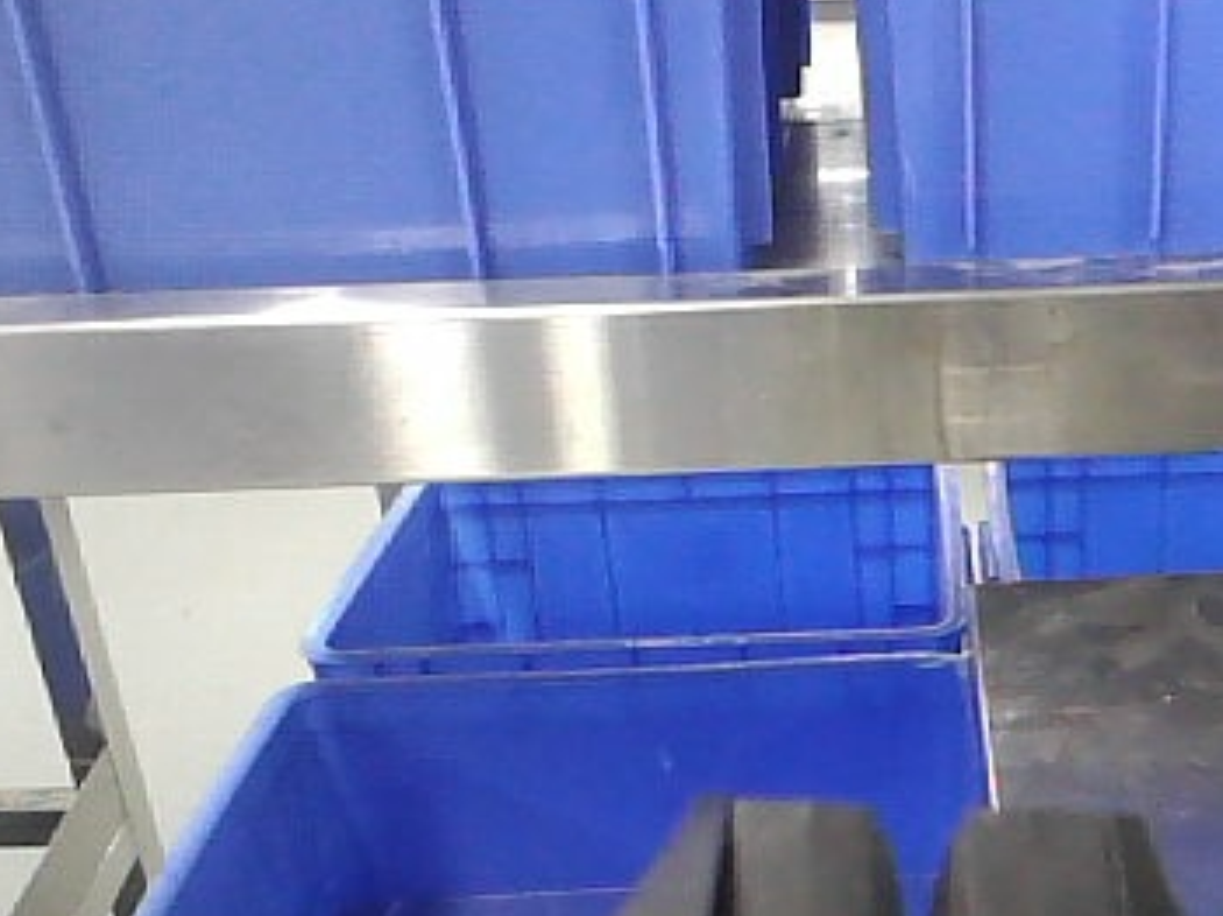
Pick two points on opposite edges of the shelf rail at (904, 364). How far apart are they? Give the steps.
Actual size ≈ 5.8 cm
Edges: (902, 296), (908, 464)
Apparent size = √((908 − 902)² + (464 − 296)²) = 168 px
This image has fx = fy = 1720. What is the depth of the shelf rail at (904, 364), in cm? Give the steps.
Distance from the camera = focal length × actual size ÷ apparent size = 1720 × 5.8 ÷ 168 = 59.4 cm
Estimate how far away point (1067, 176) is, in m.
0.613
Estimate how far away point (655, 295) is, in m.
0.580
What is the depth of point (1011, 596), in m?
0.596
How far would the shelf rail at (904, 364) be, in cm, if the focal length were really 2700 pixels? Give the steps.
Distance from the camera = focal length × actual size ÷ apparent size = 2700 × 5.8 ÷ 168 = 93.2 cm
